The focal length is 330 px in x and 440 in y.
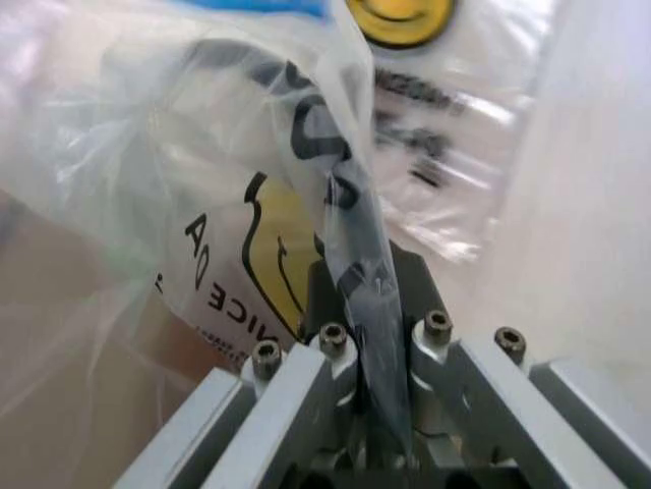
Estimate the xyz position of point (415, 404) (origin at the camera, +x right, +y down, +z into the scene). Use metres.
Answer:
(0.027, 0.035, 0.096)

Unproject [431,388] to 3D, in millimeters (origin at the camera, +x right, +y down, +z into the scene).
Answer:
(31, 31, 93)

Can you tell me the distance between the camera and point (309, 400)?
0.07m

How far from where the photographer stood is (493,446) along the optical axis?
0.07 metres

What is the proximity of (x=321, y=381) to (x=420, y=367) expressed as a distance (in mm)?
32

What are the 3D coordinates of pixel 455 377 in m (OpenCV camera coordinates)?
(0.034, 0.025, 0.085)

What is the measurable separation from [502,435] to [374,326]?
0.127 feet

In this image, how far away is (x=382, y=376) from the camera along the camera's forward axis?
0.313 ft

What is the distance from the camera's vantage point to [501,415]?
0.226 ft

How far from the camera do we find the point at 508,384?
71 mm

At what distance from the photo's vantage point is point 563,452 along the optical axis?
0.187 ft

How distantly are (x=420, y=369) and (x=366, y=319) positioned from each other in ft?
0.06

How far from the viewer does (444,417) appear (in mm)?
93

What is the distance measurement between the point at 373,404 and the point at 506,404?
3.7cm

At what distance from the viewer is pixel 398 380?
0.10 m

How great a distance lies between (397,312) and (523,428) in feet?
0.14

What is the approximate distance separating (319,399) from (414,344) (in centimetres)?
3.2

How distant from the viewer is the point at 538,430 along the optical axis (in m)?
0.06
